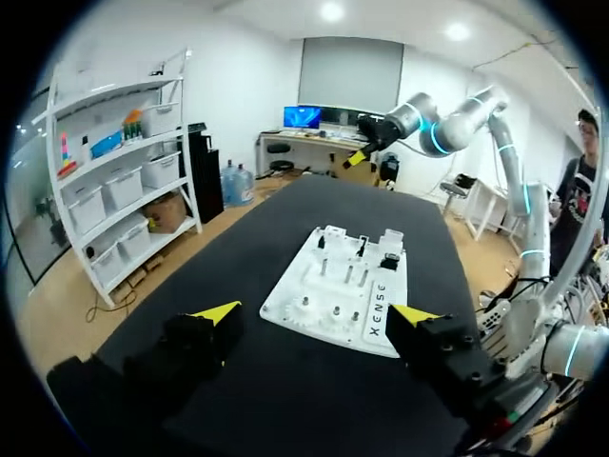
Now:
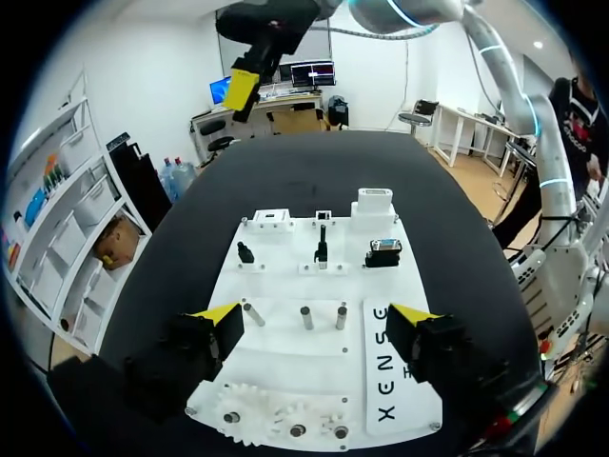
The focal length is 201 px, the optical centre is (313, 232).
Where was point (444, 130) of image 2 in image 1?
[478, 205]
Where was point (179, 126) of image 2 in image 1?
[247, 134]
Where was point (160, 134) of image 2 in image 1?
[230, 136]
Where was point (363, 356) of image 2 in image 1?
[369, 302]
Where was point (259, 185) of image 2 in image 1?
[326, 212]
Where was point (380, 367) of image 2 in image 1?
[376, 309]
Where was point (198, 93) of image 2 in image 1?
[270, 110]
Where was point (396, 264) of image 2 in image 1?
[394, 269]
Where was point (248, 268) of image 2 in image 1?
[319, 252]
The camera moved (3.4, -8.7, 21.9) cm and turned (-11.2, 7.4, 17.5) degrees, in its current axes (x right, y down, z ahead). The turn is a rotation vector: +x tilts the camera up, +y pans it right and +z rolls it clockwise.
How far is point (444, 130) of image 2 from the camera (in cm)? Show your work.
Same point in image 1: (478, 205)
Lens distortion: too large to triangulate
Depth by eye ≈ 212.1 cm
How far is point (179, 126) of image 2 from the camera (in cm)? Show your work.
Same point in image 1: (247, 134)
Lens distortion: too large to triangulate
Depth by eye ≈ 181.9 cm
